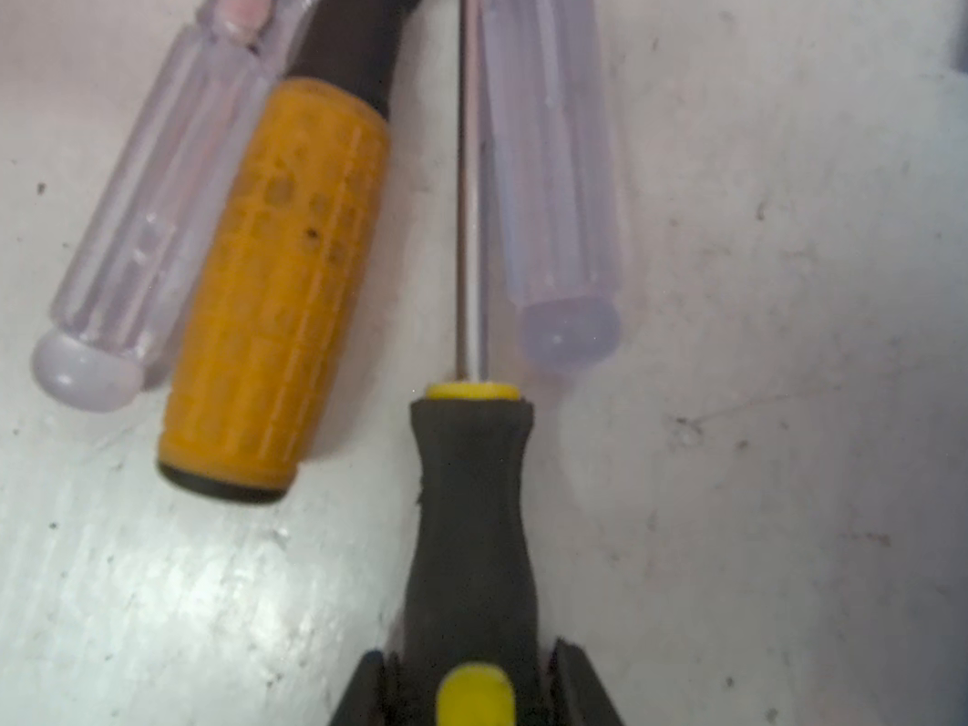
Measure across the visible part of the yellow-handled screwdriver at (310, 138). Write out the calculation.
Real size ≈ 1.8 cm
Edges: (258, 124), (386, 160)
Size in pixels = √((386 - 258)² + (160 - 124)²) = 133 px
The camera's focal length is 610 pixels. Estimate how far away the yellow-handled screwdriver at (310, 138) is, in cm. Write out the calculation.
Distance = focal length · real size / size in pixels = 610 · 1.8 / 133 = 8.3 cm
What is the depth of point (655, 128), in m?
0.10
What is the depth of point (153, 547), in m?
0.10
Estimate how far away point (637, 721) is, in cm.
9.7
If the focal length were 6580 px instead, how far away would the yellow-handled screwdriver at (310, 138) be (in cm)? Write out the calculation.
Distance = focal length · real size / size in pixels = 6580 · 1.8 / 133 = 89.1 cm
